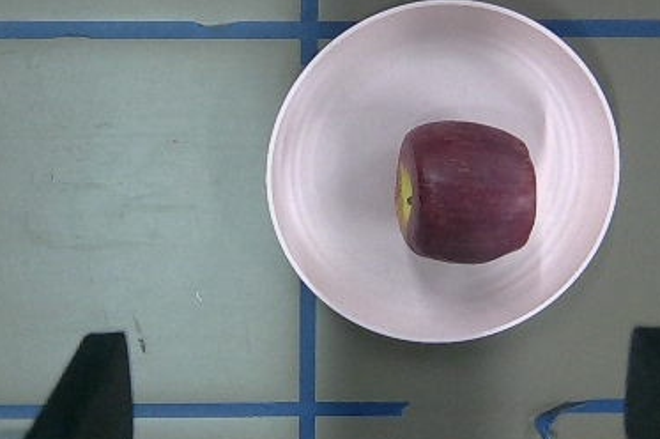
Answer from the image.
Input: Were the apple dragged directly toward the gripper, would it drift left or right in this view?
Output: left
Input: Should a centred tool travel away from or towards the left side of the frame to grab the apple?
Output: away from
